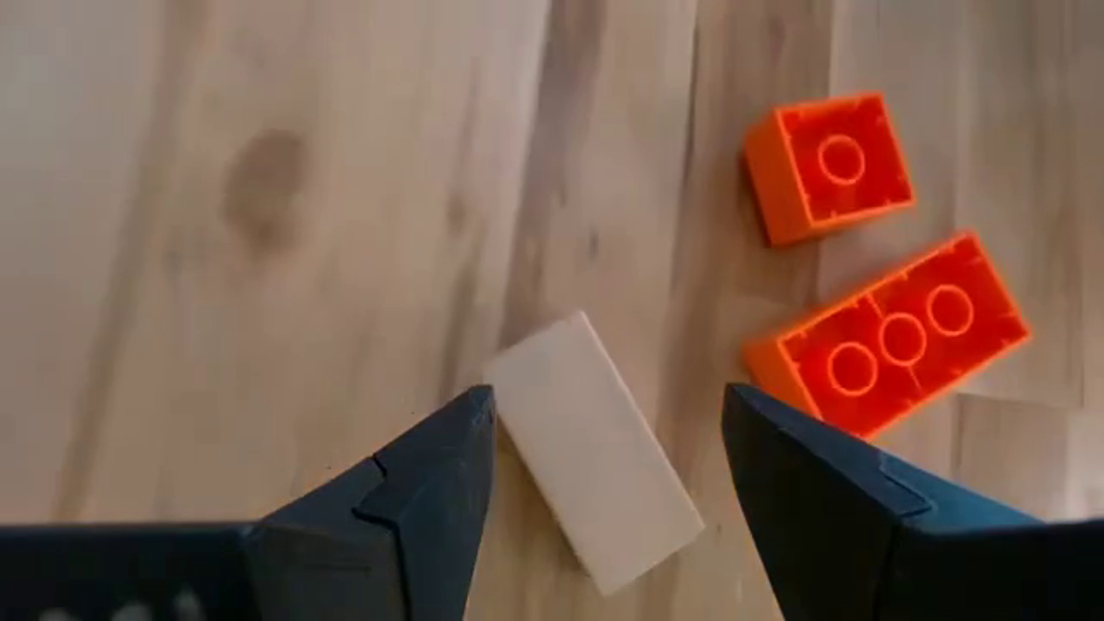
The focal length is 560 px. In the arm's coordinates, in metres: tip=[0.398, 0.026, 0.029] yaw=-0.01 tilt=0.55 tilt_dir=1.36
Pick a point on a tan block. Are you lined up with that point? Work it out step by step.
Tan block: pixel (592, 452)
Spot straight below the gripper: (593, 409)
Error right in the picture ≈ 0.000 m
Error up in the picture ≈ -0.010 m
Picture right, in the arm's axes = (cos(yaw), sin(yaw)) = (cos(-0.01), sin(-0.01)) = (1.000, -0.010)
Picture up, in the arm's axes = (-sin(yaw), cos(yaw)) = (0.010, 1.000)
Move = error right × picture right + error up × picture up = 0.000 × (1.000, -0.010) + (-0.010) × (0.010, 1.000) = (0.000, -0.010) m
Target = tip + move = (0.398, 0.026) + (0.000, -0.010) = (0.398, 0.016) m
Length of the move = √(0.000² + (-0.010)²) = 0.010 m
Lined up (within 0.02 m)? 0.010 < 0.02, so yes
